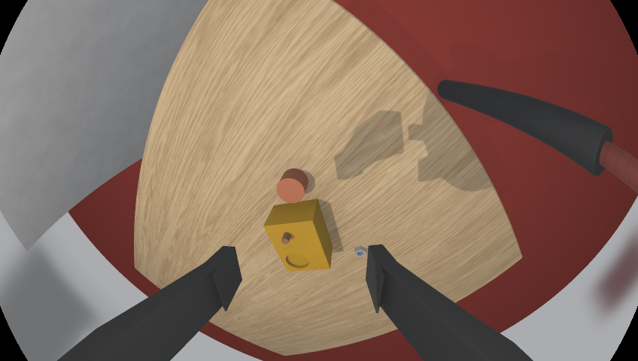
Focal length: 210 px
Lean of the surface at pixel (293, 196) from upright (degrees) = 90°
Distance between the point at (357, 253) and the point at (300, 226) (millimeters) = 100 millimetres
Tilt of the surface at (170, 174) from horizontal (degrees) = 0°
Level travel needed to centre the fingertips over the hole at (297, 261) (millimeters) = 109 millimetres
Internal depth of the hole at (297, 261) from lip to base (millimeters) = 4 millimetres
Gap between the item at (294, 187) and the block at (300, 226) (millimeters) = 12 millimetres
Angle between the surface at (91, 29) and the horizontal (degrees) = 90°
